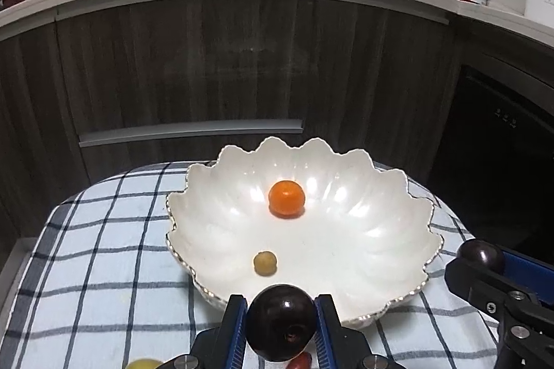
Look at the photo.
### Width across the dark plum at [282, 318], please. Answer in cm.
2.4 centimetres.

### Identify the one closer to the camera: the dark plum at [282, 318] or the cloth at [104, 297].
The dark plum.

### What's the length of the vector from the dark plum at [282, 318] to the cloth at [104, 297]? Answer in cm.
26.3 centimetres.

